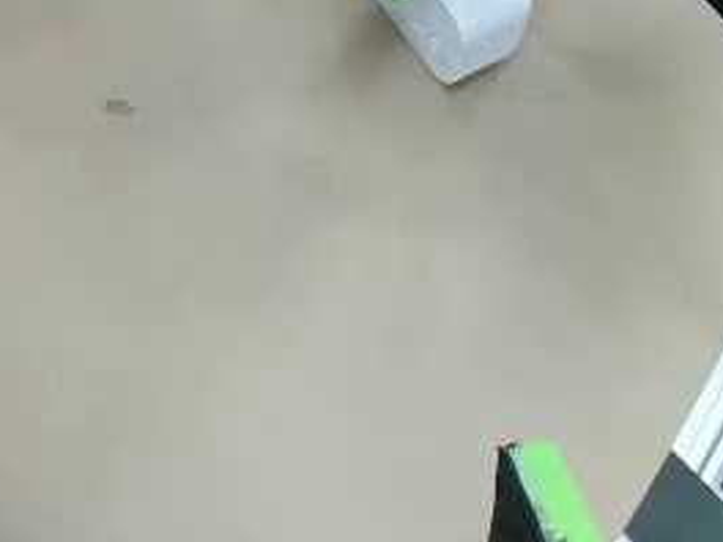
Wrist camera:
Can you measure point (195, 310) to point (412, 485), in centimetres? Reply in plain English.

A string stretched from point (195, 310) to point (412, 485) would measure 14 centimetres.

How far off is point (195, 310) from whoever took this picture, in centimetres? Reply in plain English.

Relative to the camera, point (195, 310) sits at a depth of 51 centimetres.

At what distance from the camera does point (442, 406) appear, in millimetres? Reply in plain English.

From the lens, point (442, 406) is about 508 millimetres away.

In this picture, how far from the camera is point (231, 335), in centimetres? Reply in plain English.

The camera is separated from point (231, 335) by 51 centimetres.

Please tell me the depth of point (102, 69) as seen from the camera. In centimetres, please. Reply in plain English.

From the lens, point (102, 69) is about 55 centimetres away.

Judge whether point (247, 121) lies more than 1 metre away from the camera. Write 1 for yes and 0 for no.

0

